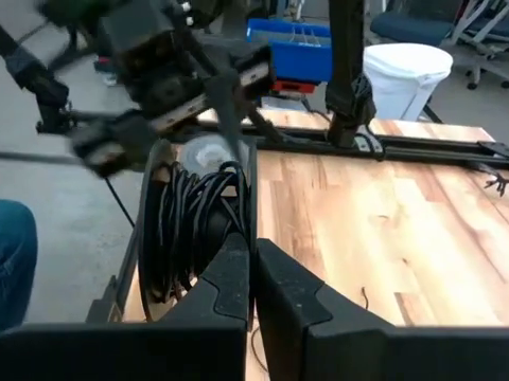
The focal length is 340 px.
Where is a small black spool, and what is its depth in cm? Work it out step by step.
Pixel: (173, 262)
Edge pixels: (139, 231), (256, 231)
Span in the image = 256 - 139 = 117 px
Physical span ≈ 3.7 cm
Depth = focal length * physical span / span in the image = 340 * 3.7 / 117 = 10.8 cm
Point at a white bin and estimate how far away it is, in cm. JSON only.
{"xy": [406, 68], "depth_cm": 161.4}
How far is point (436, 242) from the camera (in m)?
0.549
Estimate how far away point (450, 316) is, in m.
0.450
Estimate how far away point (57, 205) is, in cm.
161.4
